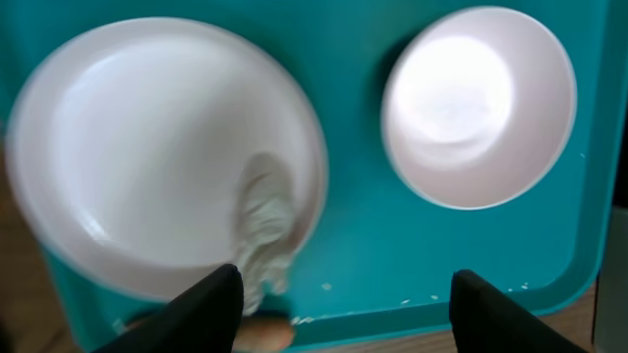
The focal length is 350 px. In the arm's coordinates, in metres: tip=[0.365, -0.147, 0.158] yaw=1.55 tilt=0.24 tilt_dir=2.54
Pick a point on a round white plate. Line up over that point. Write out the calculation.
Round white plate: at (157, 101)
Spot straight below the gripper: (317, 156)
Error right in the image ≈ -0.102 m
Error up in the image ≈ 0.034 m
Image right, in the arm's axes = (cos(yaw), sin(yaw)) = (cos(1.55), sin(1.55)) = (0.021, 1.000)
Image up, in the arm's axes = (-sin(yaw), cos(yaw)) = (-1.000, 0.021)
Move = error right · image right + error up · image up = -0.102 · (0.021, 1.000) + 0.034 · (-1.000, 0.021) = (-0.036, -0.101) m
New position = tip + move = (0.365, -0.147) + (-0.036, -0.101) = (0.329, -0.248) m
Length of the move = √((-0.036)² + (-0.101)²) = 0.107 m
Lined up before moving (within 0.02 m)? 0.107 ≥ 0.02, so no
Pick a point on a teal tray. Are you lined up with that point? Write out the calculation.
Teal tray: at (333, 15)
Spot straight below the gripper: (317, 156)
Error right in the image ≈ 0.012 m
Error up in the image ≈ 0.089 m
Image right, in the arm's axes = (cos(yaw), sin(yaw)) = (cos(1.55), sin(1.55)) = (0.021, 1.000)
Image up, in the arm's axes = (-sin(yaw), cos(yaw)) = (-1.000, 0.021)
Move = error right · image right + error up · image up = 0.012 · (0.021, 1.000) + 0.089 · (-1.000, 0.021) = (-0.089, 0.014) m
New position = tip + move = (0.365, -0.147) + (-0.089, 0.014) = (0.276, -0.133) m
Length of the move = √((-0.089)² + 0.014²) = 0.090 m
Lined up (within 0.02 m)? 0.090 ≥ 0.02, so no
